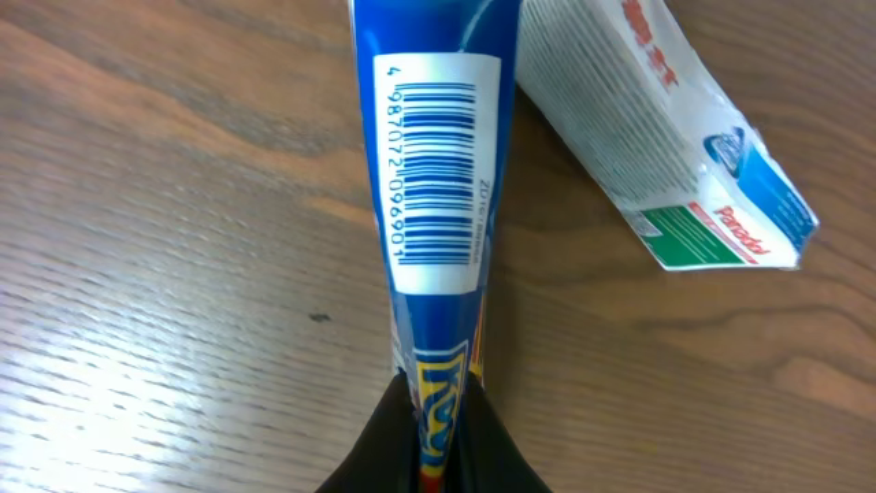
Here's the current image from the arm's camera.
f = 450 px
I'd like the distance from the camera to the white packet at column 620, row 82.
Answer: 134 mm from the camera.
